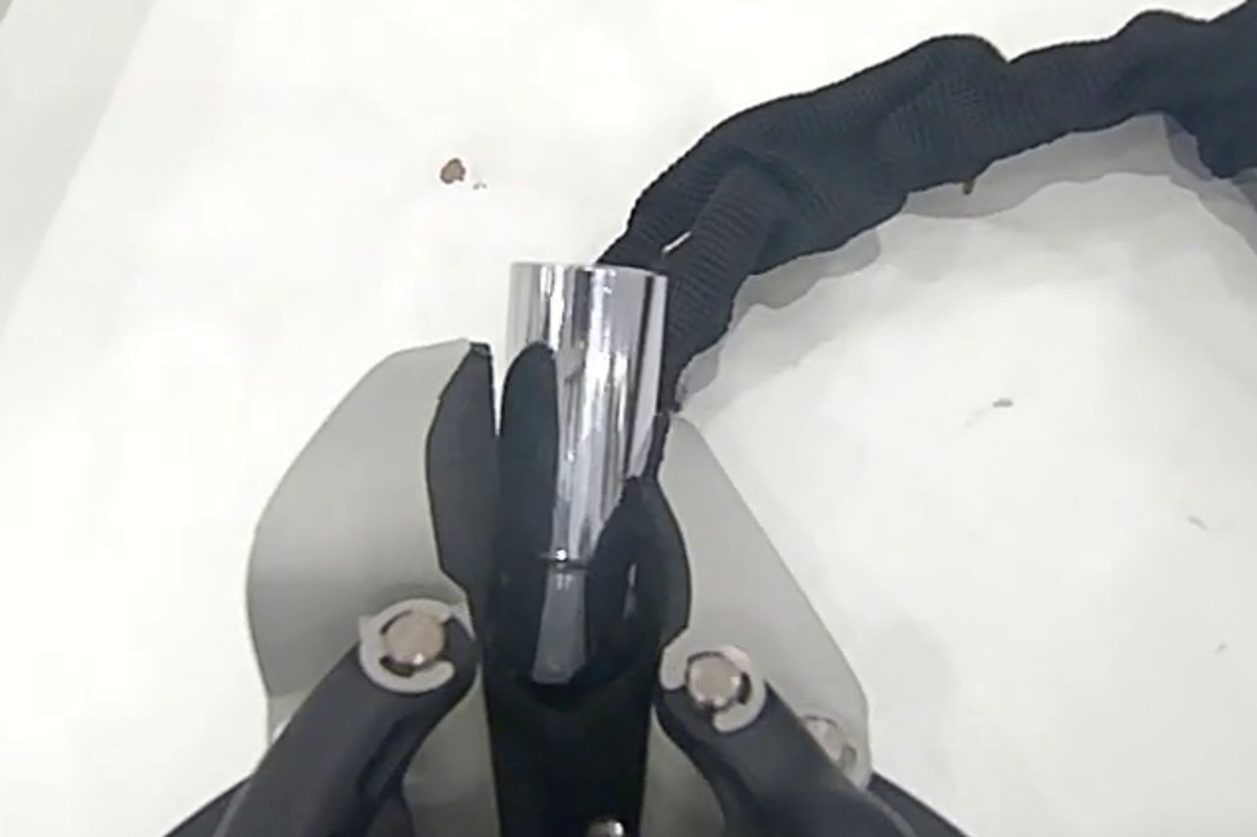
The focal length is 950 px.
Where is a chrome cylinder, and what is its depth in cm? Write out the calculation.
Position in the image: (579, 325)
Edge pixels: (560, 681), (590, 266)
Apparent size = √((590 − 560)² + (681 − 266)²) = 416 px
Real size ≈ 5.0 cm
Depth = focal length × real size ÷ apparent size = 950 × 5.0 ÷ 416 = 11.4 cm
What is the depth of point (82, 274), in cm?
16.4
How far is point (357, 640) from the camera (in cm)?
9.4
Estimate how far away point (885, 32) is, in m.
0.168
